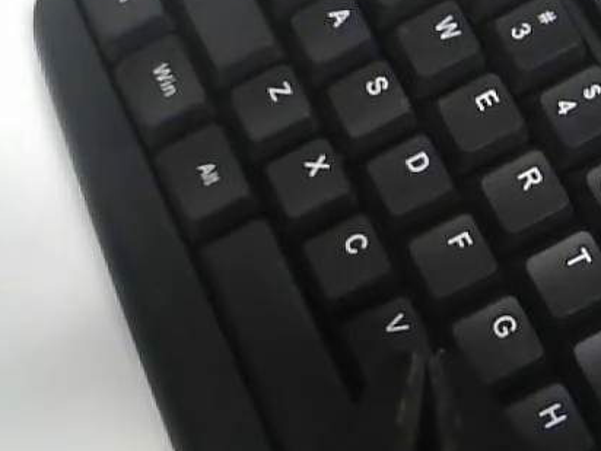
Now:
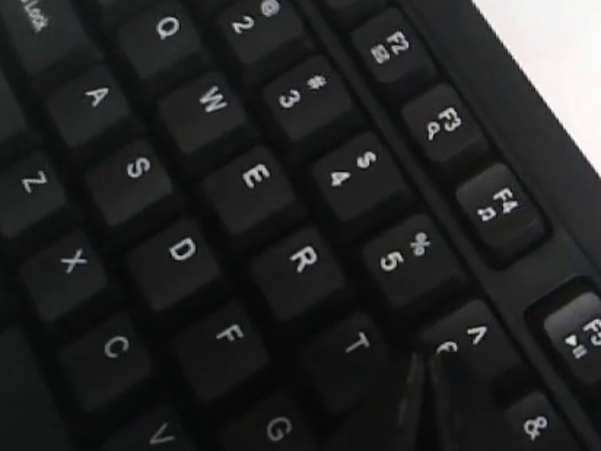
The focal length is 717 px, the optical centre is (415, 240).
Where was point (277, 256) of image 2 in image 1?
[506, 174]
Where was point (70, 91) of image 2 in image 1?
[314, 11]
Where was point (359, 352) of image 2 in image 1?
[581, 266]
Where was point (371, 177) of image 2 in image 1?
[596, 108]
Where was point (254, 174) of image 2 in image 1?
[485, 98]
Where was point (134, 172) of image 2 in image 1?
[374, 90]
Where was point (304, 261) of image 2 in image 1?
[530, 181]
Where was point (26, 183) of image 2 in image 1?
[272, 92]
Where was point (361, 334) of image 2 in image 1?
[583, 250]
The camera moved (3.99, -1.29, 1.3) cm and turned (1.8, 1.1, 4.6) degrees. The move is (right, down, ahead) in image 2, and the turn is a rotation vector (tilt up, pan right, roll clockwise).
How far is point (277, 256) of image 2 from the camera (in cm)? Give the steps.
Match in image 1: (506, 174)
Lens distortion: small
Without the rotation = (506, 174) rotated by (-1.8, -1.1, -4.6) degrees = (487, 190)
Shift in x = 487 - 277 = 210 px
Pixels from centre = 487 - 415 = 72 px
Depth = (focal length * move right - pixels from centre * move ahead) / shift = (717 * 3.99 - 72 * 1.3) / 210 = (2860.83 - 93.6) / 210 = 2767.23 / 210 = 13.2 cm
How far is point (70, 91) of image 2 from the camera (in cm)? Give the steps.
Match in image 1: (314, 11)
Lens distortion: small
Without the rotation = (314, 11) rotated by (-1.8, -1.1, -4.6) degrees = (284, 44)
Shift in x = 284 - 70 = 214 px
Pixels from centre = 284 - 415 = -131 px
Depth = (focal length * move right - pixels from centre * move ahead) / shift = (717 * 3.99 - (-131) * 1.3) / 214 = (2860.83 - (-170.3)) / 214 = 3031.13 / 214 = 14.2 cm
